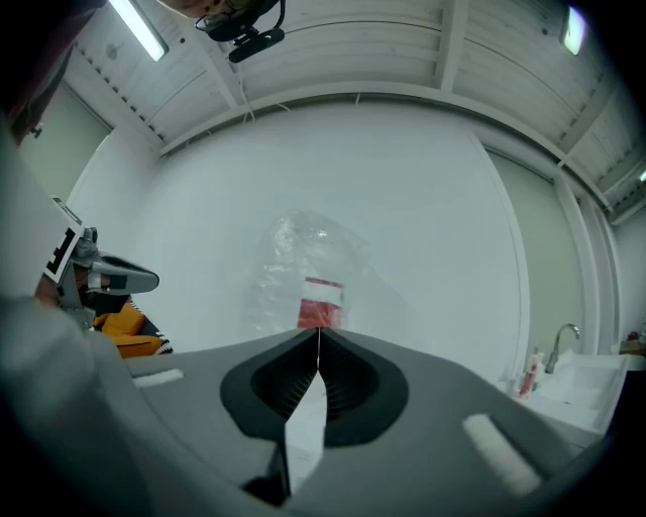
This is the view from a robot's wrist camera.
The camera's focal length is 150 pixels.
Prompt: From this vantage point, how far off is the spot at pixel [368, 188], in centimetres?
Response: 63.6 cm

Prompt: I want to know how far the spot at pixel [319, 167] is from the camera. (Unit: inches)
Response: 29.5 in

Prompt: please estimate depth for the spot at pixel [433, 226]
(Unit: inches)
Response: 20.2 in

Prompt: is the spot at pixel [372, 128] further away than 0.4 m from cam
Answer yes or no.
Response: yes

